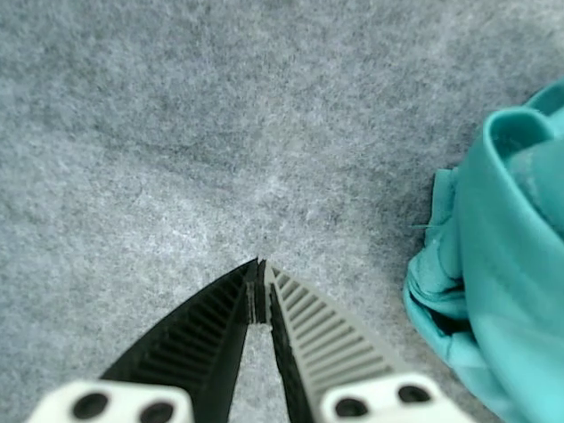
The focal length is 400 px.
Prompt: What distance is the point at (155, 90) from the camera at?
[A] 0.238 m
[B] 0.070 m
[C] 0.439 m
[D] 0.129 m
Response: D

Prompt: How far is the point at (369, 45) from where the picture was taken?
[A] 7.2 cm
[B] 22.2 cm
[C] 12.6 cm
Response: C

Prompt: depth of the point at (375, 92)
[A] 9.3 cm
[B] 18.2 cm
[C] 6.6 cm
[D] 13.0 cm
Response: D

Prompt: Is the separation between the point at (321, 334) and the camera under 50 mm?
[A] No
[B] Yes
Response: A

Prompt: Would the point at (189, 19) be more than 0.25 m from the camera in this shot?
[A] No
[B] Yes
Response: A

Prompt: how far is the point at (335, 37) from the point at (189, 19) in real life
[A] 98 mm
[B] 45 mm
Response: B

